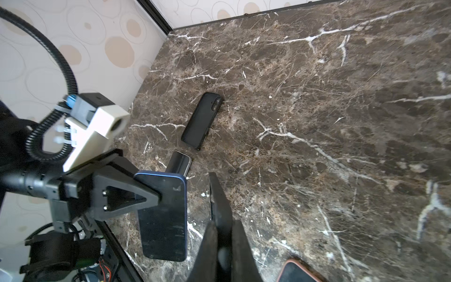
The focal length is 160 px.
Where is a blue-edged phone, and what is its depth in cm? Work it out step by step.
Position in the image: (163, 227)
Opposite edges: (138, 216), (186, 215)
Size in pixels = √((186 − 138)² + (216 − 215)²) = 48 px
Physical size ≈ 7.1 cm
Distance = focal length × physical size ÷ size in pixels = 160 × 7.1 ÷ 48 = 23.7 cm
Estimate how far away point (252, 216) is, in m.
0.29
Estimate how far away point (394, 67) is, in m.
0.26
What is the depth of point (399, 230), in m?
0.20
